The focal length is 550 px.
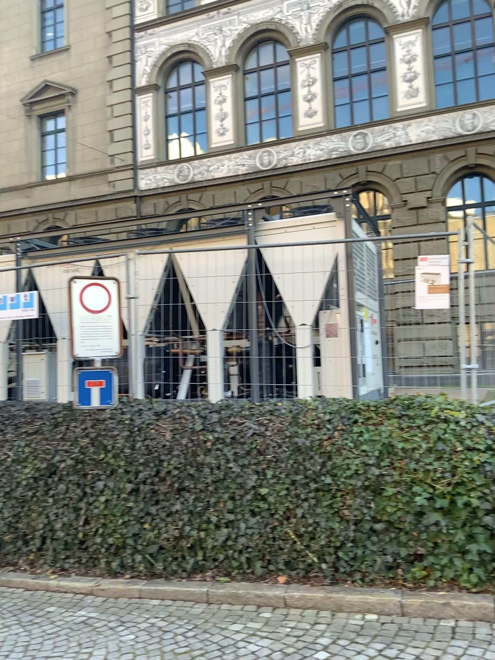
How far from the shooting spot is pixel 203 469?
4.64 meters

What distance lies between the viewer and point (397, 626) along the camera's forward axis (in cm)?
351

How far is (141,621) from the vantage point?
387cm

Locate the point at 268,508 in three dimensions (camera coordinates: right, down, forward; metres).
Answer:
(0.17, 1.47, 4.35)

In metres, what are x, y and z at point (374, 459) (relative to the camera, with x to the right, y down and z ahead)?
(0.96, 1.02, 4.12)

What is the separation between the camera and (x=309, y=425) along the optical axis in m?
4.43

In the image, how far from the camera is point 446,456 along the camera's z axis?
3918 mm

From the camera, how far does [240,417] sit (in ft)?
15.5

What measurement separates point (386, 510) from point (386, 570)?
0.43 m

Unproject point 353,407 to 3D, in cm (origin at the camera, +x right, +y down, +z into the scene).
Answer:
(87, 69, 445)

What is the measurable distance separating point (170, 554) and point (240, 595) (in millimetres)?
805

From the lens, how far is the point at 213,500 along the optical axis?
4.54 m

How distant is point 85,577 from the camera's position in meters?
4.74

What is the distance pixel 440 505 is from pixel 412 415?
0.67 meters

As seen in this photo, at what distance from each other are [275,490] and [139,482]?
50.5 inches

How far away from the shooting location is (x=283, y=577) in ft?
14.0
